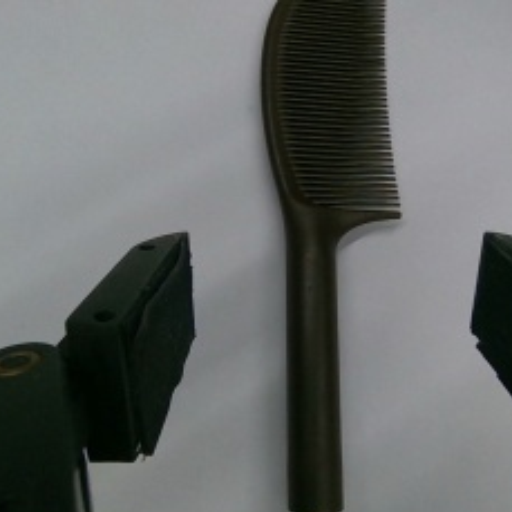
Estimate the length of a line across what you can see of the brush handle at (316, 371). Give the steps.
Physical size ≈ 1.8 cm
Edges: (287, 372), (338, 371)
Apparent size = sqrt((338 - 287)^2 + (372 - 371)^2) = 51 px
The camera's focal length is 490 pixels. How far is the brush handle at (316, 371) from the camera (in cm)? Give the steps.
Distance = focal length * physical size / apparent size = 490 * 1.8 / 51 = 17.3 cm
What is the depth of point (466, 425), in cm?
18.5
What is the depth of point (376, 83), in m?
0.202
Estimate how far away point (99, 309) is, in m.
0.075
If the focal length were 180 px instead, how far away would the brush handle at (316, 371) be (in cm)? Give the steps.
Distance = focal length * physical size / apparent size = 180 * 1.8 / 51 = 6.4 cm
